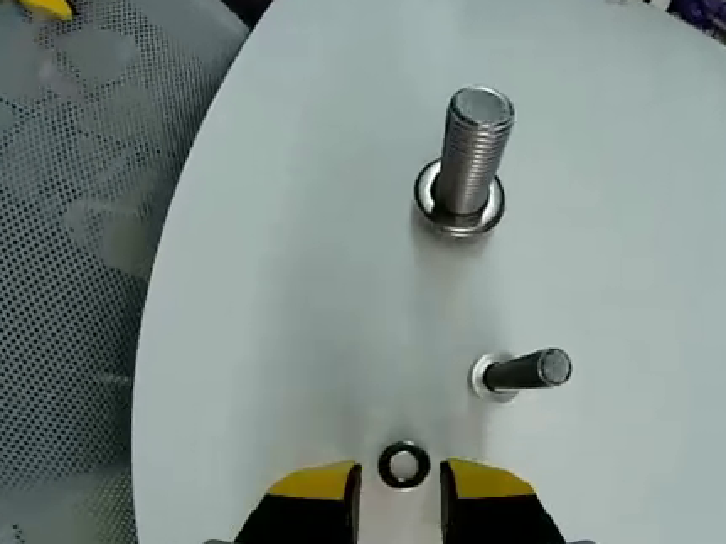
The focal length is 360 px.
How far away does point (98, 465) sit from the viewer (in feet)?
0.45

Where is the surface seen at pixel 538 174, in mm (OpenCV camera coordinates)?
(85, -50, 156)

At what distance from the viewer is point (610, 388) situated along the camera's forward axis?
0.386 ft

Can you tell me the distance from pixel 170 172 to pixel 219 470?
0.18 meters

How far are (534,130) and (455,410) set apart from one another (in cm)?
14.9

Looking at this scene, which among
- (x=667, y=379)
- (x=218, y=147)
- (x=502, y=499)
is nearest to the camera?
(x=502, y=499)

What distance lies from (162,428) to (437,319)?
13.3 cm

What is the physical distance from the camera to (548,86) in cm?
17.9

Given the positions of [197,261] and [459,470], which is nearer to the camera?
[459,470]

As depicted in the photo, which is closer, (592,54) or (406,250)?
(406,250)

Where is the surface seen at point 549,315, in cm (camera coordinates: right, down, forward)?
(7.7, 1.7, 13.2)

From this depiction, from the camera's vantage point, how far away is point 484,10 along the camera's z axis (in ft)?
0.71

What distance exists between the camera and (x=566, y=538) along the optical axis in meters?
0.10

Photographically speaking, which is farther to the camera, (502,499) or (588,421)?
(588,421)

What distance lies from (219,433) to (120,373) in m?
0.09

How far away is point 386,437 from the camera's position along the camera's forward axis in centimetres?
12.3

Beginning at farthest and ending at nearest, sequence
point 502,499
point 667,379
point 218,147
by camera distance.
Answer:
point 218,147 > point 667,379 > point 502,499

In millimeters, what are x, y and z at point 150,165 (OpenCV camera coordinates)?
(-133, -69, 187)

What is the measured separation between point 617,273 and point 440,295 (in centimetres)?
8.7

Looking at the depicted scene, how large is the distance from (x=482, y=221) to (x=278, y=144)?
0.11 meters

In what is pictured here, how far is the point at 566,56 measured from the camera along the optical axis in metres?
0.19

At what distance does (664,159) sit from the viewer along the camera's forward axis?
155mm

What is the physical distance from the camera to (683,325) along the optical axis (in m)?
0.12
